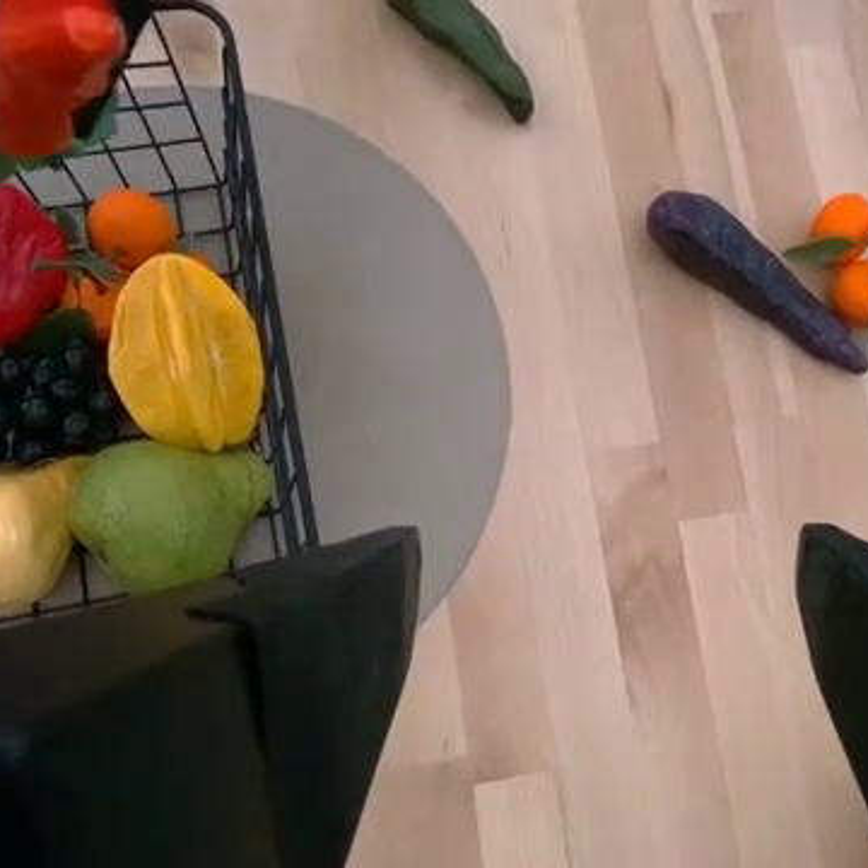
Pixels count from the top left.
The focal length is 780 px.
For the purple eggplant, is its width over 0.81 inches? Format: JSON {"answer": true}
How long would the purple eggplant be if I held it up to a ruler (inches)? Format: JSON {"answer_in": 6.7}
What is the depth value of the grey round mat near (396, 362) (inches)? Format: JSON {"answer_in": 18.2}
